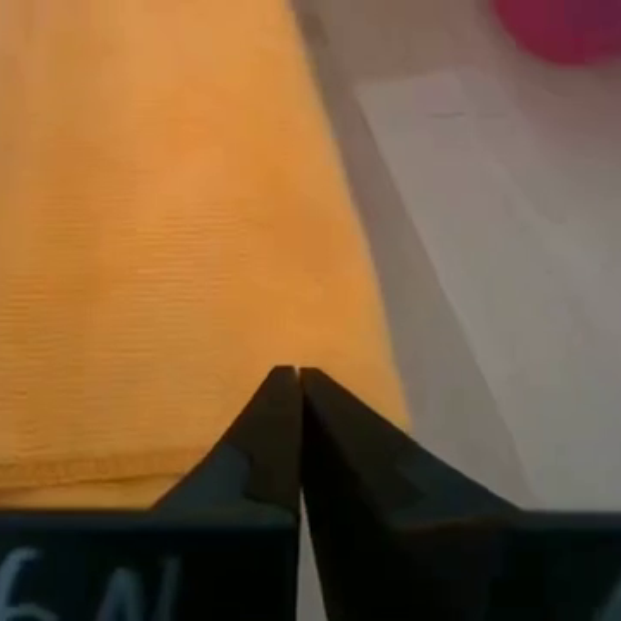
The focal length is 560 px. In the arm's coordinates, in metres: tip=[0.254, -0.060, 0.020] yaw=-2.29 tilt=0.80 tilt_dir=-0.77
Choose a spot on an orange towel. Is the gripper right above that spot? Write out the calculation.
Orange towel: at (26, 244)
Where the gripper would land: (272, 438)
Offset right in the image ≈ -0.070 m
Offset up in the image ≈ 0.053 m
Image right, in the arm's axes = (cos(yaw), sin(yaw)) = (cos(-2.29), sin(-2.29)) = (-0.659, -0.752)
Image up, in the arm's axes = (-sin(yaw), cos(yaw)) = (0.752, -0.659)
Move = offset right * image right + offset up * image up = -0.070 * (-0.659, -0.752) + 0.053 * (0.752, -0.659) = (0.086, 0.018) m
New position = tip + move = (0.254, -0.060) + (0.086, 0.018) = (0.340, -0.042) m
Distance to move = sqrt(0.086^2 + 0.018^2) = 0.088 m
Lined up (within 0.02 m)? 0.088 >= 0.02, so no
